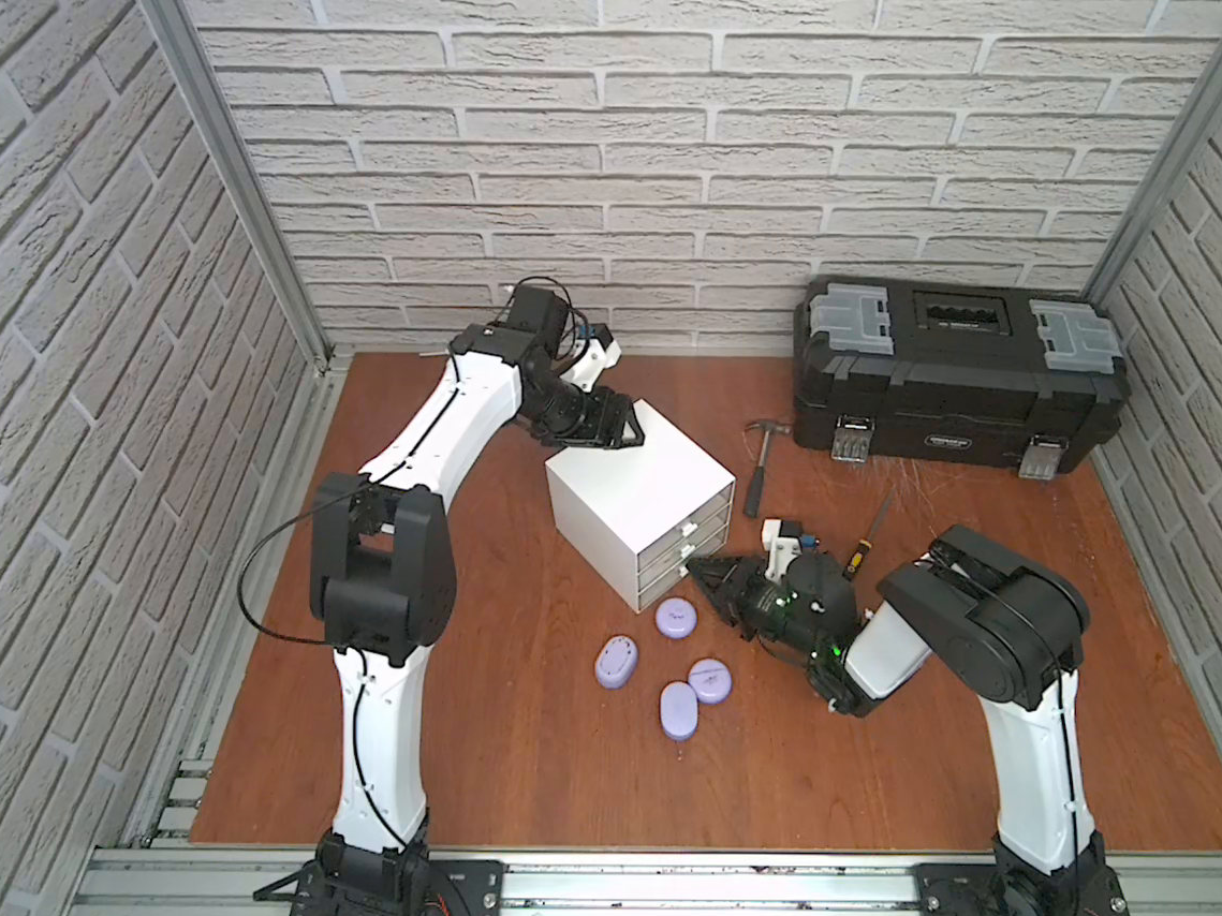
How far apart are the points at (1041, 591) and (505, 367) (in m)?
0.467
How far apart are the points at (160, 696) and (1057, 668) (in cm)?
92.0
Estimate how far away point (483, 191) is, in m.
1.047
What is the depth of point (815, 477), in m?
1.080
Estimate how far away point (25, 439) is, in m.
0.675
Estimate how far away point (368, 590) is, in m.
0.570
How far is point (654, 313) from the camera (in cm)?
121.0
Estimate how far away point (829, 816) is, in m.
0.808
